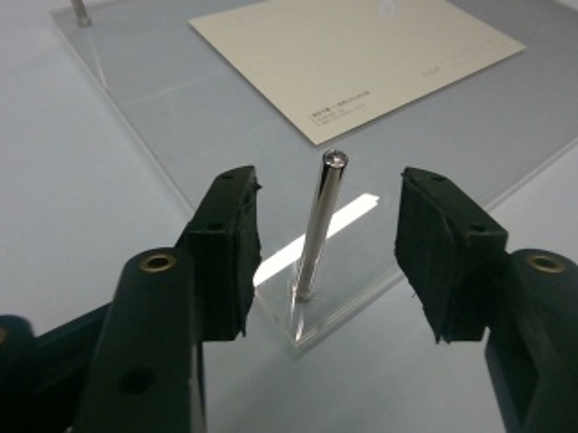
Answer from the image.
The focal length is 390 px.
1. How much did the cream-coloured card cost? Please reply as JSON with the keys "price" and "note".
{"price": null, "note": "The photo can't show what the card cost."}
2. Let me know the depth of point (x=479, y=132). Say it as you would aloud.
two hundred six millimetres
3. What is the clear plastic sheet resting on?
A pale, whitish tabletop
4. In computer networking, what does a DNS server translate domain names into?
IP addresses
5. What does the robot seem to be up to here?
Lining up to grip a metal post
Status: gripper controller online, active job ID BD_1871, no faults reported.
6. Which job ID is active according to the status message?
BD_1871
